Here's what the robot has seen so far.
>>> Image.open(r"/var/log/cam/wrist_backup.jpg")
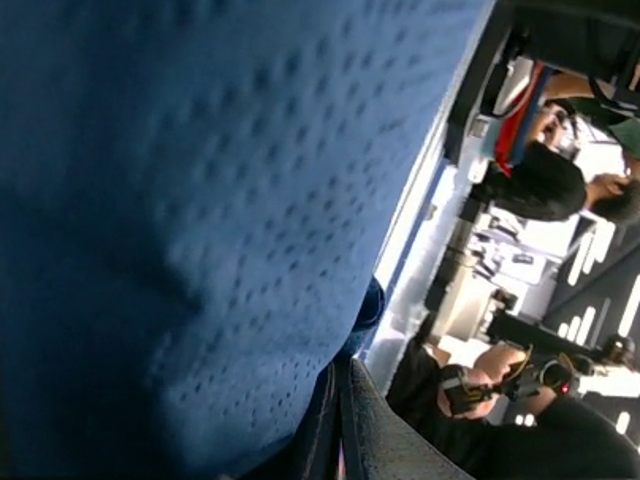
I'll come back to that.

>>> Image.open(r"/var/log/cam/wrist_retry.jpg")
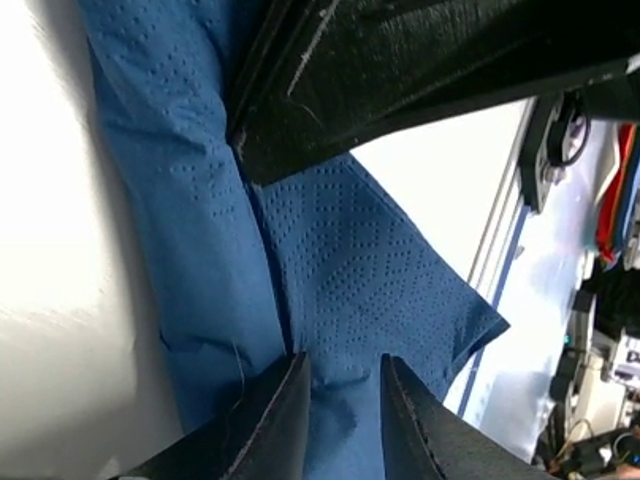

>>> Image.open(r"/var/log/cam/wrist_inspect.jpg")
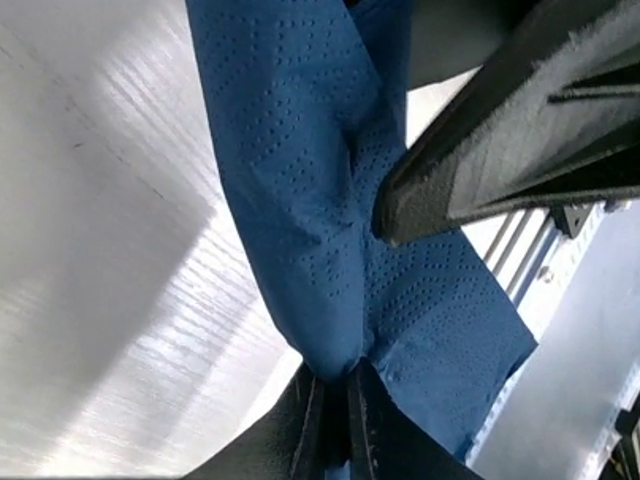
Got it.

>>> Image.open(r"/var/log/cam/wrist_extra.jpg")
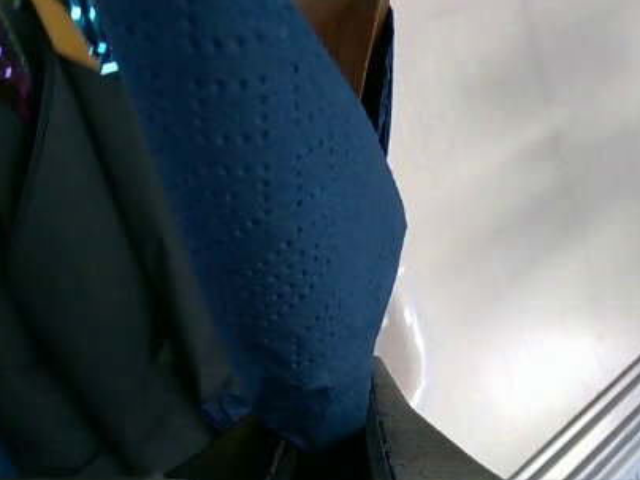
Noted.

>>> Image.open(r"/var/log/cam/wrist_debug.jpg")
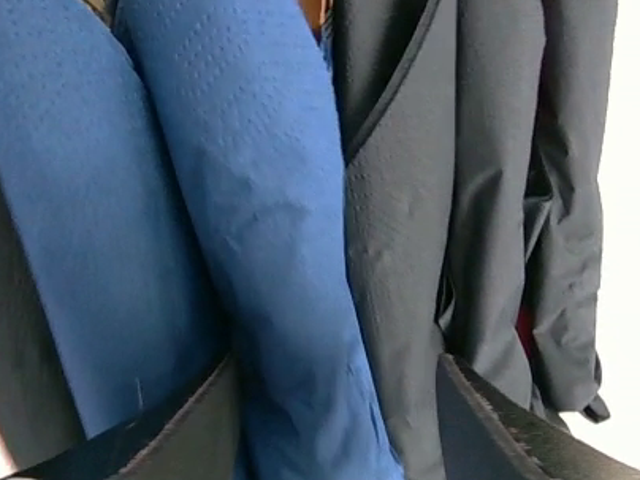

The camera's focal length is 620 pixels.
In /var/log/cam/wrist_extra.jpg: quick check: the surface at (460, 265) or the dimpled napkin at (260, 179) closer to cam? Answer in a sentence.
Of the surface at (460, 265) and the dimpled napkin at (260, 179), the one in front from the camera's view is the dimpled napkin at (260, 179).
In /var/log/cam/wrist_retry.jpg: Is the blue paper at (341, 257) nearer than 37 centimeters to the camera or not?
yes
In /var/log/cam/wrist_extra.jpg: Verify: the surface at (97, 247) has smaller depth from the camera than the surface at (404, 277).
yes
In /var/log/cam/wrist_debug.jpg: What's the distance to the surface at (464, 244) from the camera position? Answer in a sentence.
The z-distance from the camera to the surface at (464, 244) is 19.4 centimeters.
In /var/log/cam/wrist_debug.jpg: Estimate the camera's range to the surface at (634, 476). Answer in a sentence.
The surface at (634, 476) lies at roughly 7.5 centimeters from the camera.
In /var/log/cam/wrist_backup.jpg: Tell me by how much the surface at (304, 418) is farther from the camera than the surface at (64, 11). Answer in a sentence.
From the viewpoint, the surface at (304, 418) is farther than the surface at (64, 11) by approximately 5.3 centimeters.
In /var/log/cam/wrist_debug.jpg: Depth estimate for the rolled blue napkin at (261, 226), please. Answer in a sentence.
Along the camera's viewing axis, the rolled blue napkin at (261, 226) is 12.6 centimeters out.
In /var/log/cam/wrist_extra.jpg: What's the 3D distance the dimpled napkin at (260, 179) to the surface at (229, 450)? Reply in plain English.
Straight-line distance, the dimpled napkin at (260, 179) to the surface at (229, 450): 4.2 centimeters.
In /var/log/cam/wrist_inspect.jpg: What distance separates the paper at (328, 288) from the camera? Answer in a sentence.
The paper at (328, 288) has a depth from the camera of 11.9 centimeters.
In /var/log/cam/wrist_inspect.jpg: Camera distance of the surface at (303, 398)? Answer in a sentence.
Looking through the camera, the surface at (303, 398) is about 11.0 centimeters away.
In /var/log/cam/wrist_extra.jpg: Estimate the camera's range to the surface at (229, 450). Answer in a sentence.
In camera coordinates, the surface at (229, 450) has a depth of 8.7 centimeters.
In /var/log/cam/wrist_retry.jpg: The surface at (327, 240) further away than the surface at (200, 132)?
yes
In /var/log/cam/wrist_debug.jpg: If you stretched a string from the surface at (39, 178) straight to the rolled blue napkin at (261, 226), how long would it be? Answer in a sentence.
Between the surface at (39, 178) and the rolled blue napkin at (261, 226), the distance is 4.2 centimeters.
